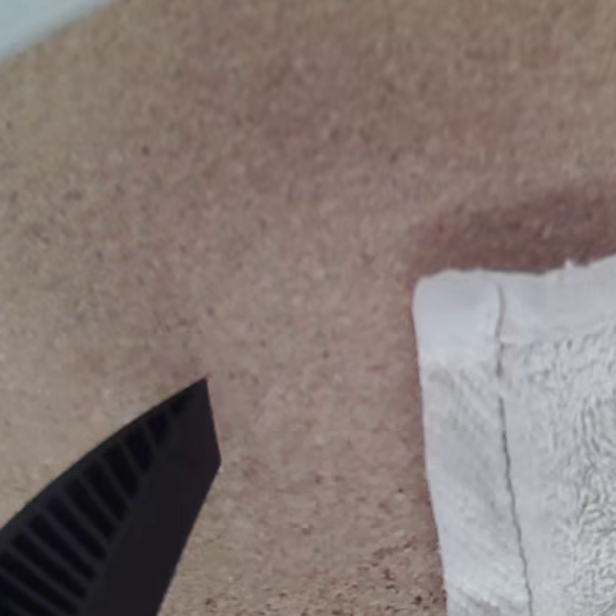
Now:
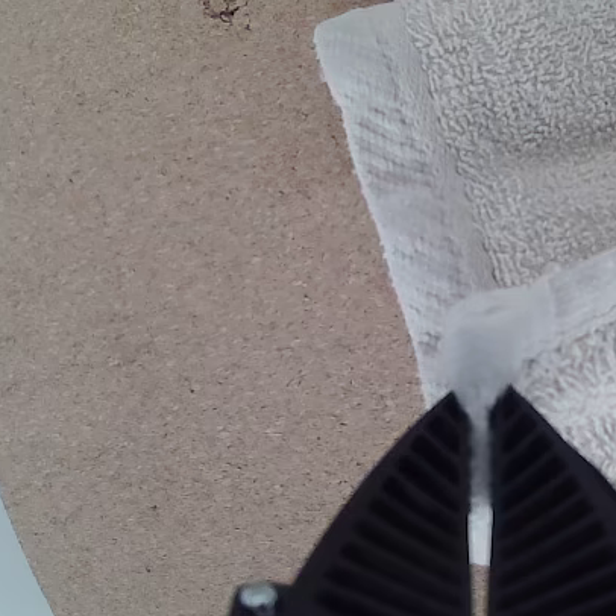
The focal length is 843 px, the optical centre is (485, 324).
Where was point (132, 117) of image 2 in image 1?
out of view
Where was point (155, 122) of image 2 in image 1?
out of view
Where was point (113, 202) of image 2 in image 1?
out of view
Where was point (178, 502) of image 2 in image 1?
out of view
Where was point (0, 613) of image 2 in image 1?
out of view
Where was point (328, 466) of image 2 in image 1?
out of view
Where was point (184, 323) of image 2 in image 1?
out of view
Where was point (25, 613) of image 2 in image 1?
out of view
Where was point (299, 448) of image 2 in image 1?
out of view
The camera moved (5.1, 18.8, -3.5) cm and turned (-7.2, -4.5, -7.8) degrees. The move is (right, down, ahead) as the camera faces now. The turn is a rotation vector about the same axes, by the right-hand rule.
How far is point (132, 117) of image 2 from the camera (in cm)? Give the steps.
In image 1: out of view, so can't triangulate
Depth ≈ 19.8 cm
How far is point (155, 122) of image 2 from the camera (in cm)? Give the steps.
In image 1: out of view, so can't triangulate
Depth ≈ 19.8 cm
